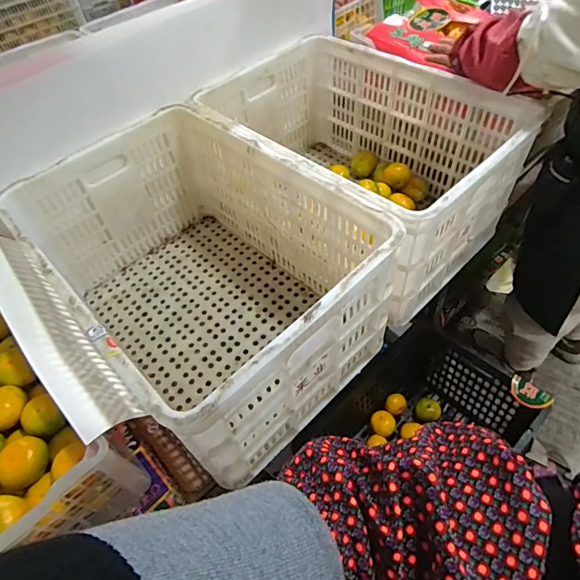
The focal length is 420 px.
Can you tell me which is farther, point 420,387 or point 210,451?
point 420,387

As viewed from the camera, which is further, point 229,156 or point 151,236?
point 151,236

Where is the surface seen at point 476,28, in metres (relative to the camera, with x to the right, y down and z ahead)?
(0.359, -0.502, 0.802)

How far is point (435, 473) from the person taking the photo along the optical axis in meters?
0.262

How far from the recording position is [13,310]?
0.663 m

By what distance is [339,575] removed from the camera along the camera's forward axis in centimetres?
24.2

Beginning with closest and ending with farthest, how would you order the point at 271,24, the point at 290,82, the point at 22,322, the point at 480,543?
the point at 480,543
the point at 22,322
the point at 271,24
the point at 290,82

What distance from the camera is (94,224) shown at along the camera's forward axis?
91.3 cm

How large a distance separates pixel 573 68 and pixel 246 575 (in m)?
0.822

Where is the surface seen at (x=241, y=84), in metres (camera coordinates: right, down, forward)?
(-0.117, -0.490, 0.990)

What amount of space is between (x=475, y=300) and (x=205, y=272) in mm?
1294

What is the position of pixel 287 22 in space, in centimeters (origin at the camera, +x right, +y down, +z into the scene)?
(-0.5, -62.2, 96.4)

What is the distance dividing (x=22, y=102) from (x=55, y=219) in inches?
8.68

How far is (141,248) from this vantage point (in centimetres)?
103.6

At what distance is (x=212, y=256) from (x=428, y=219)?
1.866 ft

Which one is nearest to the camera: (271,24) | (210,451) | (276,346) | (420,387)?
(276,346)

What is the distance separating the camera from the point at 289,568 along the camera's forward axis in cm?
22.4

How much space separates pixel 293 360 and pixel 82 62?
0.690 metres

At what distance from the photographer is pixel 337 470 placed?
27.3 centimetres

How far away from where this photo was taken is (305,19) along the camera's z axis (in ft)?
3.243

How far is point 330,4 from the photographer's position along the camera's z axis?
1.027 meters

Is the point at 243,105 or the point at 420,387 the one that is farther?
the point at 420,387

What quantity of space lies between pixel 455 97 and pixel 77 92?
2.552 feet
